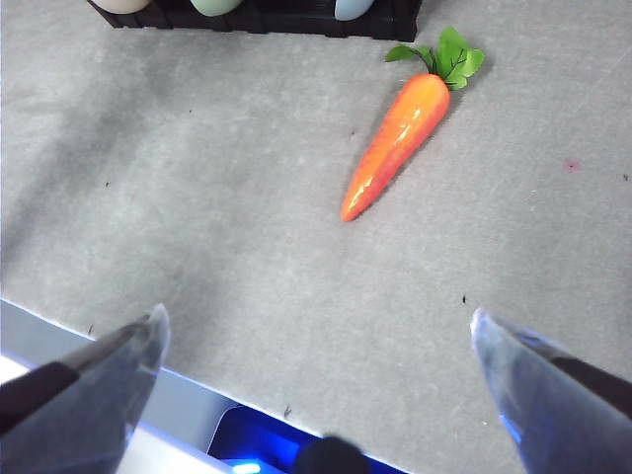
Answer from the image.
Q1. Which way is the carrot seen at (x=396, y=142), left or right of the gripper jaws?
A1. right

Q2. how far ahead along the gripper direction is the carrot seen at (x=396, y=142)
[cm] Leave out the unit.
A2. 25.4

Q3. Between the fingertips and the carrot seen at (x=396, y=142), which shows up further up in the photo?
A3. the carrot seen at (x=396, y=142)

